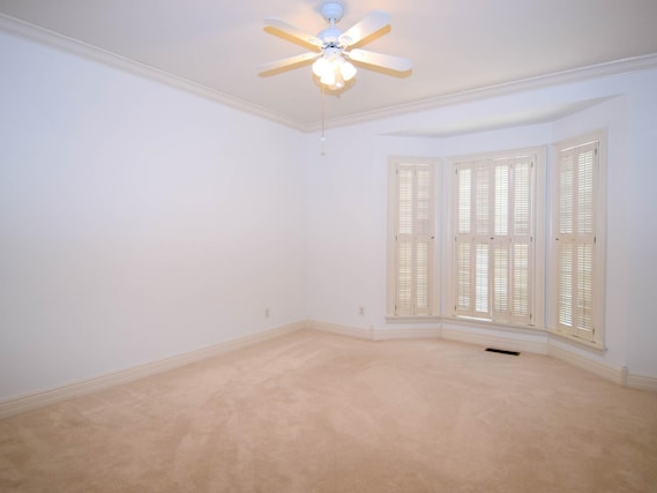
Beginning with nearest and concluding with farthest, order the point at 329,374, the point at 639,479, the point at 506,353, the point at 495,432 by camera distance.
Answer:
the point at 639,479 < the point at 495,432 < the point at 329,374 < the point at 506,353

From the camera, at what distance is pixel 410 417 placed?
9.11ft

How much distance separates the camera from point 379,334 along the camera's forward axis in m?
4.83

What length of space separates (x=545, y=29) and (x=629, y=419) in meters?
2.84

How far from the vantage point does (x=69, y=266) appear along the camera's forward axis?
3028mm

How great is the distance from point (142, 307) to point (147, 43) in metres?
2.21

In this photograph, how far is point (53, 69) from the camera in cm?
295

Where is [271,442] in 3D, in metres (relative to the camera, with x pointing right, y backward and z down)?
(-0.35, -2.43, 1.22)

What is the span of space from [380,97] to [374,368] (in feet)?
9.29

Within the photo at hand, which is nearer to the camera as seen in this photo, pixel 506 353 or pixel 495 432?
pixel 495 432

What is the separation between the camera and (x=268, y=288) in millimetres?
4846

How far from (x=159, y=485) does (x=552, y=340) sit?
12.9 feet

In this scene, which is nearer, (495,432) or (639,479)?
(639,479)

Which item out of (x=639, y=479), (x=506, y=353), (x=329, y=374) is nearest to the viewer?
(x=639, y=479)

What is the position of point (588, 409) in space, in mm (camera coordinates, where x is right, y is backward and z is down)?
(1929, -2911, 1209)

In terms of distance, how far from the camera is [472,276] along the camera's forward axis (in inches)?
184

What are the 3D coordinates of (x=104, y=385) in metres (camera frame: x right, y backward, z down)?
(-1.86, -3.22, 1.15)

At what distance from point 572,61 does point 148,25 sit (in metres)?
3.44

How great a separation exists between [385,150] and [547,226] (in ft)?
6.62

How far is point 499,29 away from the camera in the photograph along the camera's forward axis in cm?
284

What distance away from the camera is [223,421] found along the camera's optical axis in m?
2.69

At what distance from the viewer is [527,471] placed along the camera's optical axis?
2.15 m

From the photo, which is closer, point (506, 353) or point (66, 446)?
point (66, 446)
